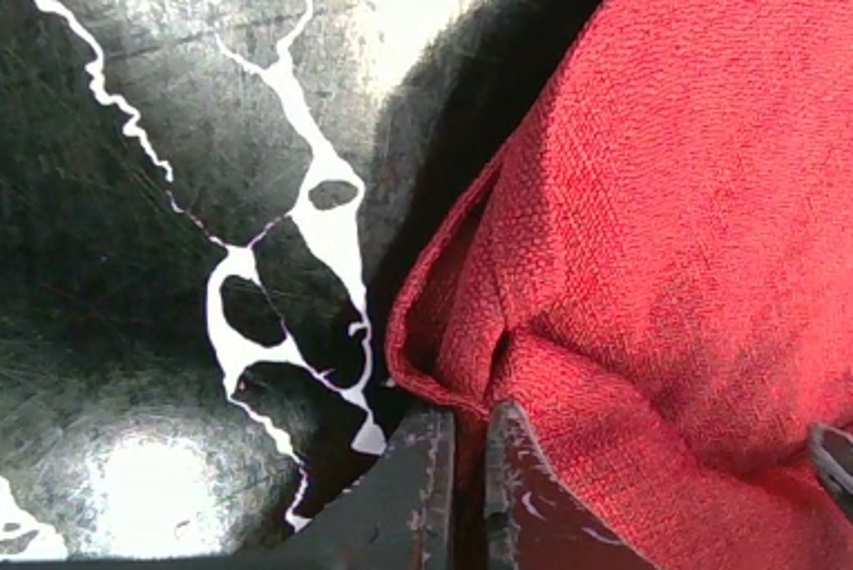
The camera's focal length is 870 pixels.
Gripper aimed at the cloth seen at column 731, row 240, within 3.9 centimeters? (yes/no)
no
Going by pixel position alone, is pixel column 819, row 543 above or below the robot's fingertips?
Pixel column 819, row 543 appears below the robot's fingertips in the picture.
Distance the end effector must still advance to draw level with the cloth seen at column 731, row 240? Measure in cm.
4.4 centimeters or so.
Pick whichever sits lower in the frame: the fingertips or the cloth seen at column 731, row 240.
The fingertips are lower in the frame.
